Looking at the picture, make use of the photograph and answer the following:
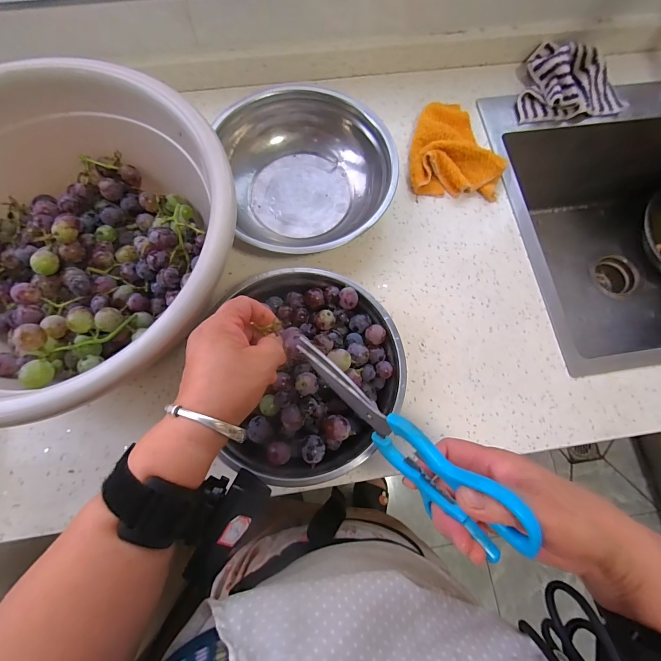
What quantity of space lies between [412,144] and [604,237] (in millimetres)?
498

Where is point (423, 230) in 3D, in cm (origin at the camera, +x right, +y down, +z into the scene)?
(12.8, -13.7, 46.1)

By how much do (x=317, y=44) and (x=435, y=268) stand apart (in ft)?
1.205

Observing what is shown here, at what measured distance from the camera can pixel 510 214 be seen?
1.546 feet

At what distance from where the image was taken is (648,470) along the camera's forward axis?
3.620ft

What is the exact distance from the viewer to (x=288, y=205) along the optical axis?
46.8cm

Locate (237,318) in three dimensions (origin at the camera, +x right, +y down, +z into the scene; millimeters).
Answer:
(-70, -9, 254)

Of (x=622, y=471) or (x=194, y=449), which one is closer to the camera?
(x=194, y=449)

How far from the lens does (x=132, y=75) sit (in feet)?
1.073

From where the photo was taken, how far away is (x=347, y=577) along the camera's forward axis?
0.776 feet

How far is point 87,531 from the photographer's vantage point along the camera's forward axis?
187 millimetres

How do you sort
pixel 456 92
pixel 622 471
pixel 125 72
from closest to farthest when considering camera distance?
1. pixel 125 72
2. pixel 456 92
3. pixel 622 471

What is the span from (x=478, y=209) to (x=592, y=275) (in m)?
0.384

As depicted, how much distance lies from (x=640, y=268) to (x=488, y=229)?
44.2 cm

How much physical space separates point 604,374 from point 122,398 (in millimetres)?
577

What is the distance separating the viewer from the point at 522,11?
48.0 cm

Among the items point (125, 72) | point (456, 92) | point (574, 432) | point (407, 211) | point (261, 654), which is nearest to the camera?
point (261, 654)

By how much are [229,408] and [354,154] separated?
40.7 centimetres

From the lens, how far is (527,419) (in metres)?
0.395

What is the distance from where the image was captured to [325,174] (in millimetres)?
480

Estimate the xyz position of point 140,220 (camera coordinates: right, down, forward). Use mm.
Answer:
(-237, -137, 419)

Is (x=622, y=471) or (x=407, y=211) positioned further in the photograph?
(x=622, y=471)
